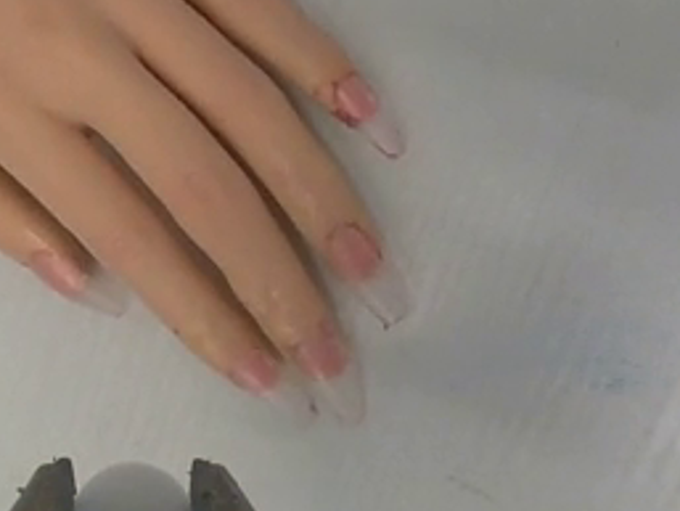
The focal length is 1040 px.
I'd like the distance from the camera to the point at (456,281).
Answer: Looks like 22.7 cm.
What's the depth of the point at (149,136) in this frame?
Answer: About 21.6 cm.
Range to the point at (228,271)?
Answer: Close to 22.2 cm.
Estimate the true distance between the point at (157,403) and the point at (189,181).
Answer: About 5.8 cm apart.
What's the camera's distance to the point at (329,131)?
Answer: I'd estimate 23.4 cm.
